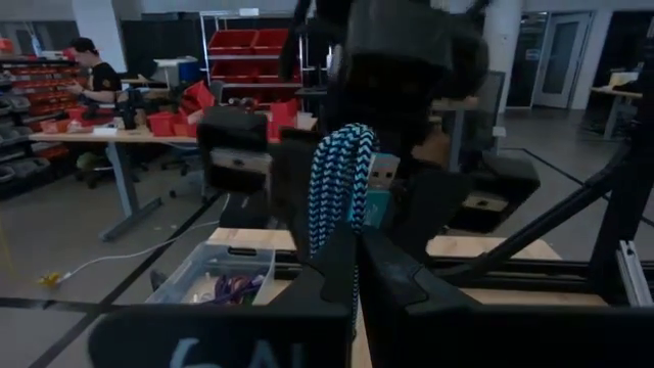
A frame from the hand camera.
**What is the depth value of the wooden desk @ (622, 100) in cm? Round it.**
It's about 456 centimeters away.

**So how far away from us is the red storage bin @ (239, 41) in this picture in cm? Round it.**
The camera is 374 centimeters from the red storage bin @ (239, 41).

